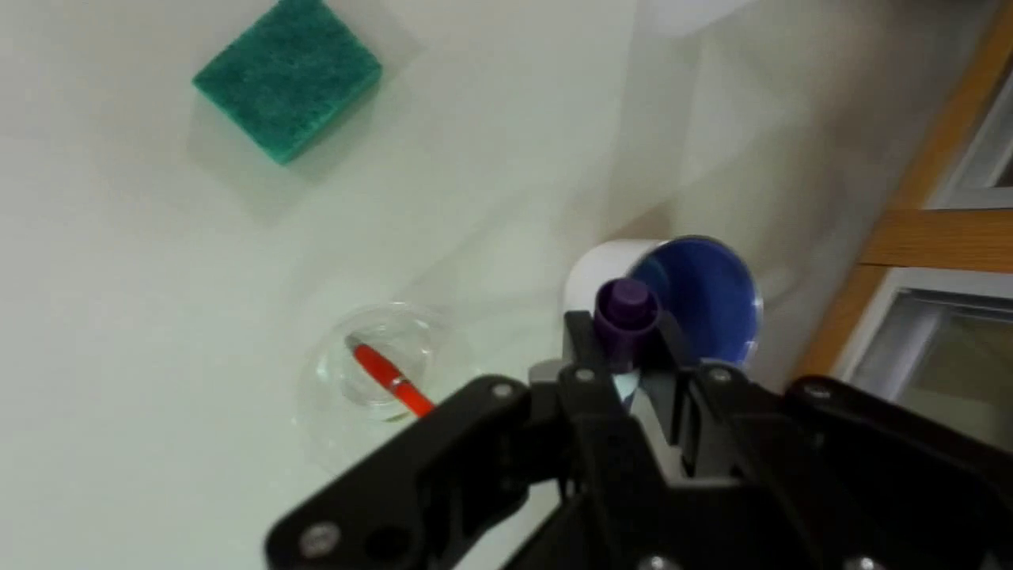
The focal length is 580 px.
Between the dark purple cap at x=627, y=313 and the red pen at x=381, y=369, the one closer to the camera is the dark purple cap.
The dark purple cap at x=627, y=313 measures 16 millimeters across.
